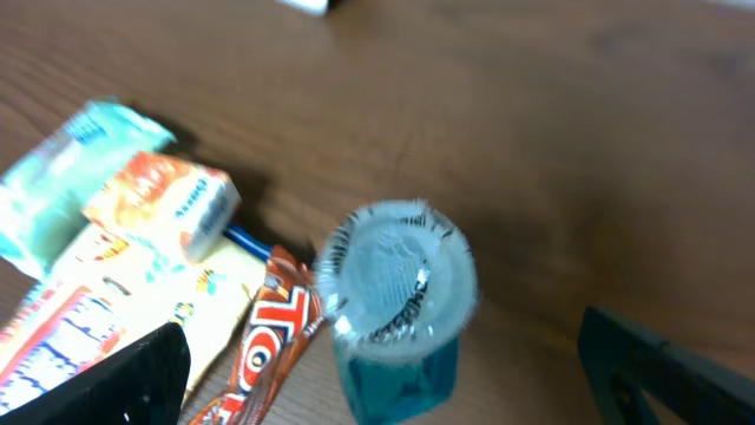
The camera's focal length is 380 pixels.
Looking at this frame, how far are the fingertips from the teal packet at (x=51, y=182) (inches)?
10.1

